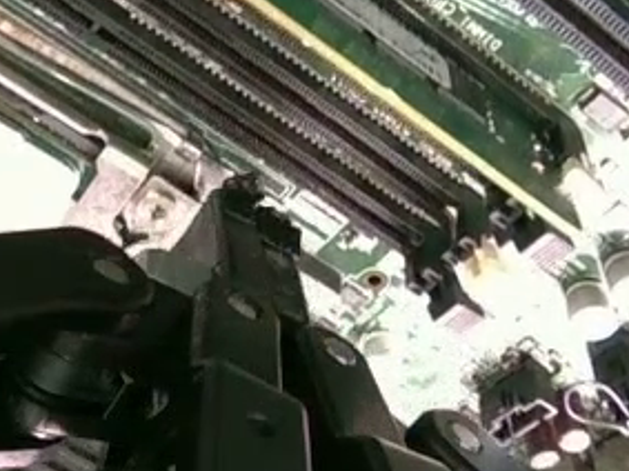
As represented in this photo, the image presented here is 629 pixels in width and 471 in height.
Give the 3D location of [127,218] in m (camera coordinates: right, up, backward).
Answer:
(-0.036, 0.003, -0.168)

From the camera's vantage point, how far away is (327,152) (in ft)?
0.537

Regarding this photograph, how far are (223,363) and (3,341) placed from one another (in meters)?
0.025

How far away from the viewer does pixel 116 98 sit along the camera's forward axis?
158 mm

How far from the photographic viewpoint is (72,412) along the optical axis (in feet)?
0.336

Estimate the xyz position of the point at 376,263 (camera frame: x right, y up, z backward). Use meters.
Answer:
(0.012, -0.006, -0.178)

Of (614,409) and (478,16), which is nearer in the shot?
(478,16)

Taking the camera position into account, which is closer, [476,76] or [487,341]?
[476,76]

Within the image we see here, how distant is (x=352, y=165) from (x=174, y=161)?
33mm

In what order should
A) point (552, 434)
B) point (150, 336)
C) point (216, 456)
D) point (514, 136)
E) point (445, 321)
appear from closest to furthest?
1. point (216, 456)
2. point (150, 336)
3. point (514, 136)
4. point (445, 321)
5. point (552, 434)

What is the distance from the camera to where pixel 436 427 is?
0.401 feet

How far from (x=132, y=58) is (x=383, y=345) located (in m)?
0.084

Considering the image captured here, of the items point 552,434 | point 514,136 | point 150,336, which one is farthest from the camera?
point 552,434

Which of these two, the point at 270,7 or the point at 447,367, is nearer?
the point at 270,7

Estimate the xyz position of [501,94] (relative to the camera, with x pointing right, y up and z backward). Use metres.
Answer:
(0.029, 0.022, -0.148)

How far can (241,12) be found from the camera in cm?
14.6

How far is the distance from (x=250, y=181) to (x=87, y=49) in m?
0.038

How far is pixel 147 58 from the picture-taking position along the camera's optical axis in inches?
5.90

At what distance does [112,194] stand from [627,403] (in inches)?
4.14

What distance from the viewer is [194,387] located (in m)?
0.093

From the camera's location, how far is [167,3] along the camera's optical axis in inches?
5.68

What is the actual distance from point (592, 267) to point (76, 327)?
0.110m

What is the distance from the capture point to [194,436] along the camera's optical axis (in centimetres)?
8.4
